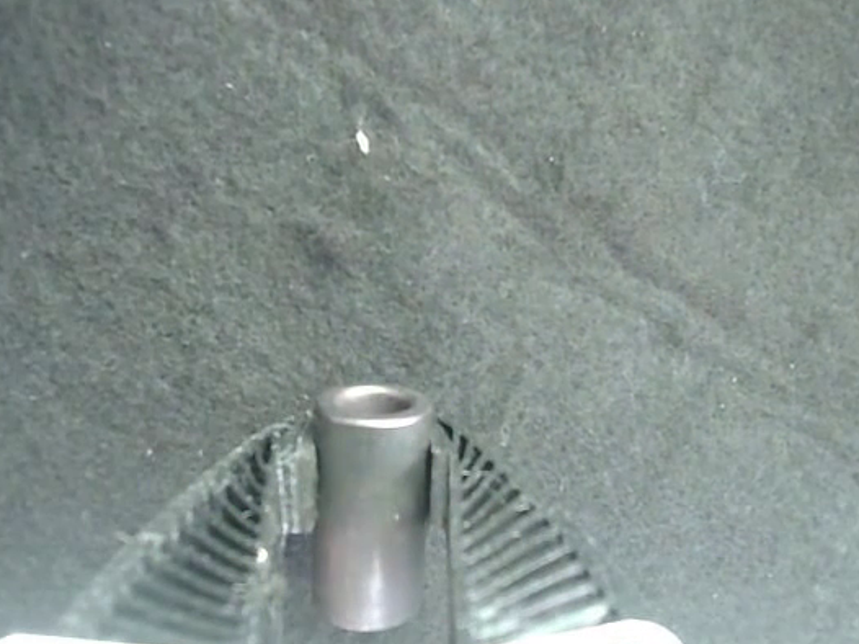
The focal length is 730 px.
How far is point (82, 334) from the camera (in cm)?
13.0
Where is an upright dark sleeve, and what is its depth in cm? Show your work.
Location: (369, 520)
Endpoints: (373, 386), (373, 630)
Apparent size = 630 - 386 = 244 px
Physical size ≈ 3.9 cm
Distance = focal length × physical size / apparent size = 730 × 3.9 / 244 = 11.7 cm
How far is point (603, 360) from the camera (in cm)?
14.4
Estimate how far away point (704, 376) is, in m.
0.148
